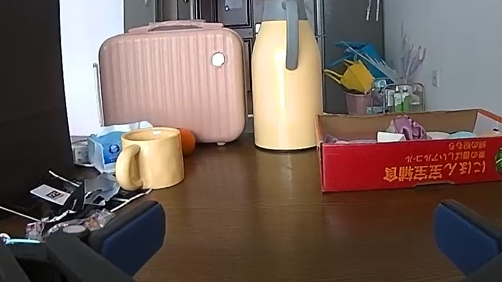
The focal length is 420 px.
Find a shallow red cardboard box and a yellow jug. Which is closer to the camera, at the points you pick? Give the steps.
Shallow red cardboard box: pixel (425, 168), depth: about 57.1 cm
Yellow jug: pixel (285, 71), depth: about 78.1 cm
Comparison: 57.1 < 78.1
Closer: shallow red cardboard box
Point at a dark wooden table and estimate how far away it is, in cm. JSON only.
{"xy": [281, 230], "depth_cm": 46.5}
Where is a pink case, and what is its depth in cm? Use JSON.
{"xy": [172, 82], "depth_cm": 81.4}
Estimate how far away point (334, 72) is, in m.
3.285
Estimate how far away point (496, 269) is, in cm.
7.4
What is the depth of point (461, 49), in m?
1.869
